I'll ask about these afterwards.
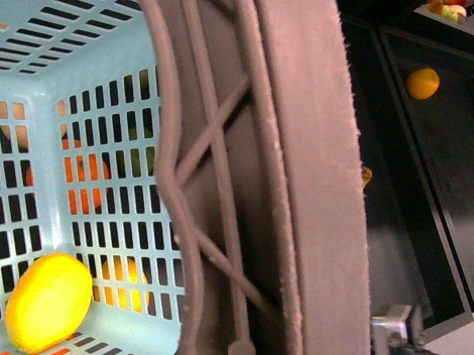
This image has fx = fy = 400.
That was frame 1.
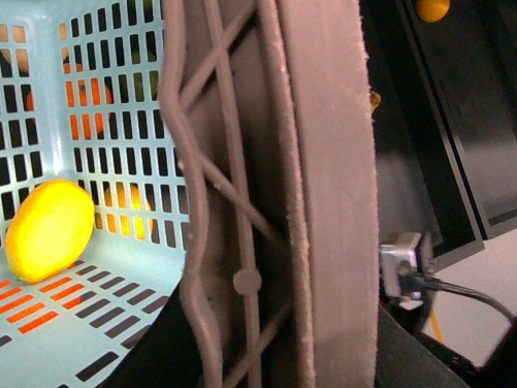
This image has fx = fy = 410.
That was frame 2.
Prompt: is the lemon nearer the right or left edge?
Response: left

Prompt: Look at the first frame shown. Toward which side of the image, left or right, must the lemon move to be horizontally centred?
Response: right

